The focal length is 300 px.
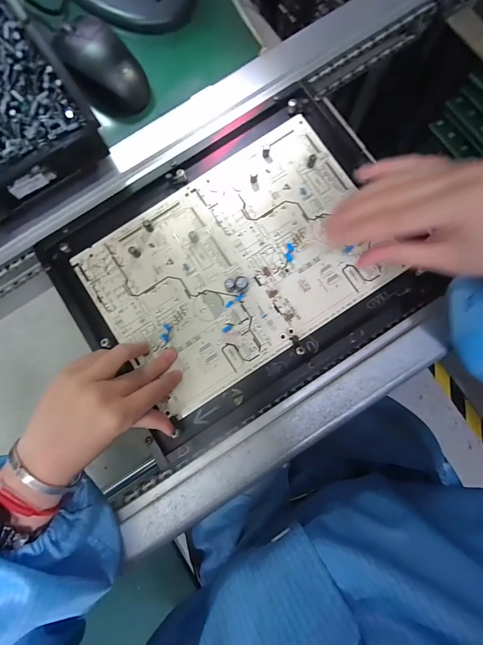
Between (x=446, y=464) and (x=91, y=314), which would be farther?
(x=446, y=464)

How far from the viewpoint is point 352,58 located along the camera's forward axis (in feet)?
1.128

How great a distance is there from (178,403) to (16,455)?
0.128 m

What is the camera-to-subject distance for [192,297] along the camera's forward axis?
29.8cm

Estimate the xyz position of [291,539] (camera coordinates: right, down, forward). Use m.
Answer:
(0.040, 0.176, 0.236)

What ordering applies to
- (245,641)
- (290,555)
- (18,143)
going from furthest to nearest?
(18,143) > (290,555) > (245,641)

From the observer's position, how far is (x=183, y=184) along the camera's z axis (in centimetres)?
31.4

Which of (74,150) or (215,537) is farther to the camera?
(215,537)

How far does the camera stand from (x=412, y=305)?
293 millimetres

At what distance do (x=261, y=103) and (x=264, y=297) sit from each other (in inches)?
8.27

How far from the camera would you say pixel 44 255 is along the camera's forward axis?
0.296m

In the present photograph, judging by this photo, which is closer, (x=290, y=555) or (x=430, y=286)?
(x=290, y=555)

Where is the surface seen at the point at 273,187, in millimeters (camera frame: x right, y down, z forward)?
(33, -141, 311)

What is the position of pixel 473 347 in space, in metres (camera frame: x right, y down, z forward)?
(0.194, 0.021, 0.250)

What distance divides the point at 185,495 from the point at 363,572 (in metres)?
0.148

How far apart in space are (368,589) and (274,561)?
0.220 feet

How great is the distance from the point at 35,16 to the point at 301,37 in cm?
28.2

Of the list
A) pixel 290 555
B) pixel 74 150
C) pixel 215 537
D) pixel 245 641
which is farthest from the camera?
pixel 215 537

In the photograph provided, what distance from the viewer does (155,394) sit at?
246 millimetres

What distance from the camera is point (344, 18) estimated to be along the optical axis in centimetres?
34.1

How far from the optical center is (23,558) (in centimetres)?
19.7

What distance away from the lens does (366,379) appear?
27.1 cm

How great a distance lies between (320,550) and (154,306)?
9.89 inches
